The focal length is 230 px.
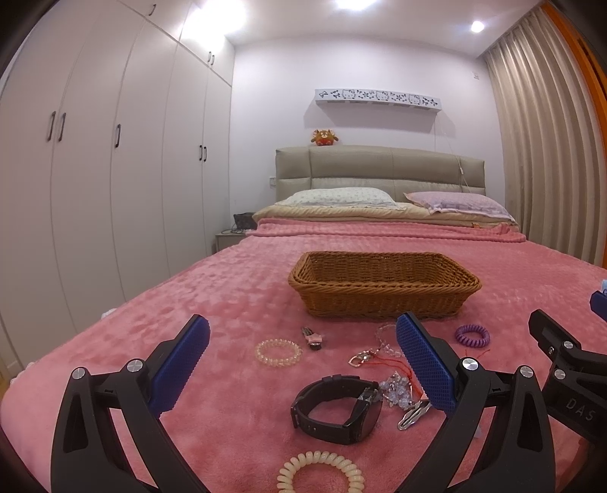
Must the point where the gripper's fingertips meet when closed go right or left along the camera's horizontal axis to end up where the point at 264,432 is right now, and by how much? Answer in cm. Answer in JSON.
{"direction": "left", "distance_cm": 3.1}

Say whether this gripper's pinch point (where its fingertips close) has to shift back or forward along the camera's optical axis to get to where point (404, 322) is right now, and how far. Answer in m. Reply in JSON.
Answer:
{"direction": "back", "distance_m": 0.030}

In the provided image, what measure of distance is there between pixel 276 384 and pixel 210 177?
187.8 cm

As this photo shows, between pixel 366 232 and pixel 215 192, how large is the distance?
1.38m

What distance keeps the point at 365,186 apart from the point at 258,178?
3.206ft

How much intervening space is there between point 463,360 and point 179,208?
5.358ft

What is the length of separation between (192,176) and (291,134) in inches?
38.29

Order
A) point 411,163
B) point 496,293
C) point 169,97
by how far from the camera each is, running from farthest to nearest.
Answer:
point 411,163, point 169,97, point 496,293

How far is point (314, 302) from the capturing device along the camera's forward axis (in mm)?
314

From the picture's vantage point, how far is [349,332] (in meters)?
0.29

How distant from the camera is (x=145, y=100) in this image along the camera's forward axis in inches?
34.99

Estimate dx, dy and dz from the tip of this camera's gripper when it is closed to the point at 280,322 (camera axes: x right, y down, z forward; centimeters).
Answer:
(-3.3, 6.5, 18.6)

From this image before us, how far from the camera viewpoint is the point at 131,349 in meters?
0.22

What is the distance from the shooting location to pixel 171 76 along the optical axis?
40.24 inches

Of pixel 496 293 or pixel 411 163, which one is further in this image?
pixel 411 163

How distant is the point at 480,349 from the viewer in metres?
0.21

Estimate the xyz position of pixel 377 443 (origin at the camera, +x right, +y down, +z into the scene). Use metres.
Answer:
(0.055, 0.144, 0.124)

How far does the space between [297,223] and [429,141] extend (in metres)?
1.56

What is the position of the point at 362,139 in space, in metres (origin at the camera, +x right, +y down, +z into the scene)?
(0.519, -0.986, 1.858)

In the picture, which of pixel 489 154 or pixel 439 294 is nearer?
pixel 439 294

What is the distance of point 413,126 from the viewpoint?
5.761 feet

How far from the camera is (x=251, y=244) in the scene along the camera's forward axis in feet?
2.93

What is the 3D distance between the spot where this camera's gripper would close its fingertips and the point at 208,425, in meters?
0.13

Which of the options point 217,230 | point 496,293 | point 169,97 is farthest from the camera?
point 217,230

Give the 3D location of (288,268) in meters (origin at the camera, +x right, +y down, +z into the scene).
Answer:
(-0.038, 0.042, 0.570)

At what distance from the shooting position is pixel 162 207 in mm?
1225

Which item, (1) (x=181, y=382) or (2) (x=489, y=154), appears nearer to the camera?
(1) (x=181, y=382)
